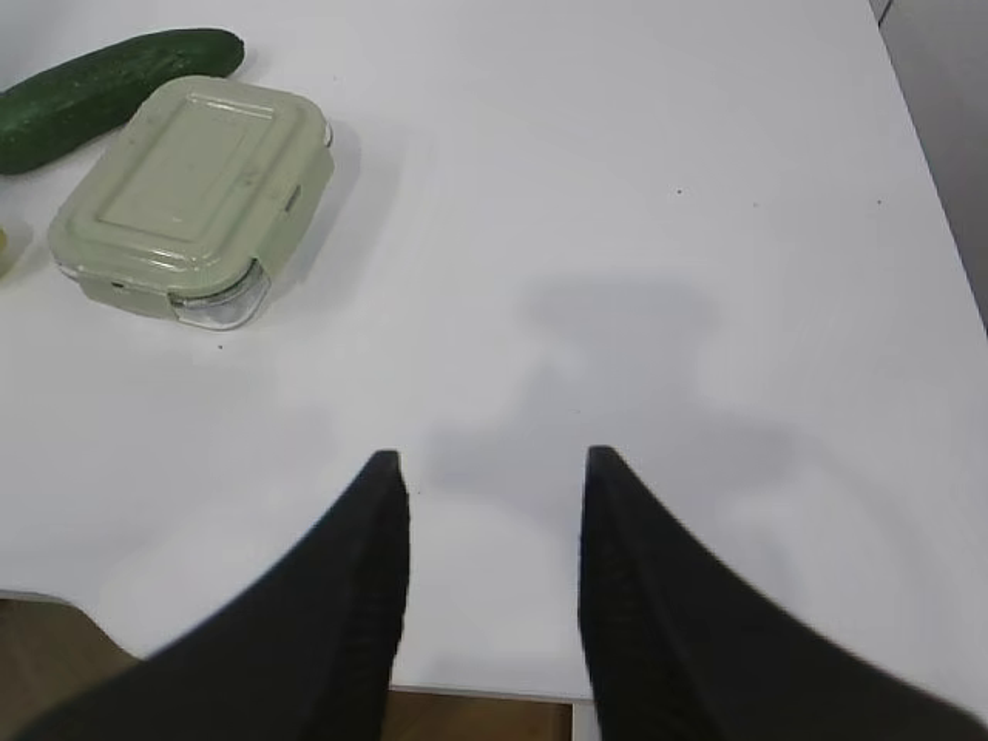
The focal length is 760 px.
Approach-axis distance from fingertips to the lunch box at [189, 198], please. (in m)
Roughly 0.269 m ahead of the tips.
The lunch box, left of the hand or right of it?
Going by the photo, left.
